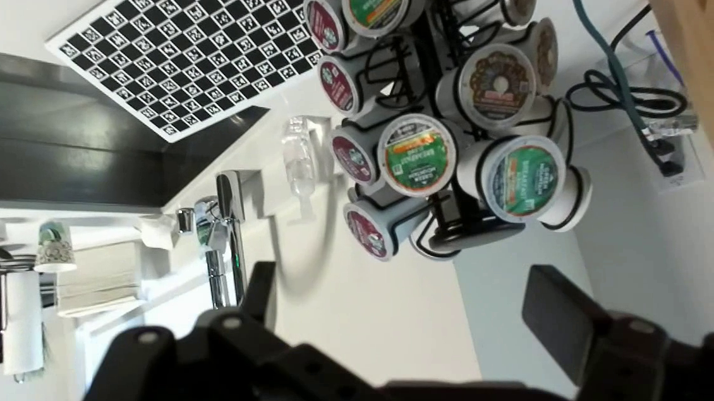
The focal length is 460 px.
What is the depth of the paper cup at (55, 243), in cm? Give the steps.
Physical span ≈ 11.7 cm
Opposite edges: (55, 221), (55, 272)
Span in pixels = 272 − 221 = 51 px
Distance from the camera = focal length × physical span ÷ span in pixels = 460 × 11.7 ÷ 51 = 105.5 cm
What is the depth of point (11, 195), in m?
0.962
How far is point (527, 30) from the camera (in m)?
0.304
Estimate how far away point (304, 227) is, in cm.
89.8
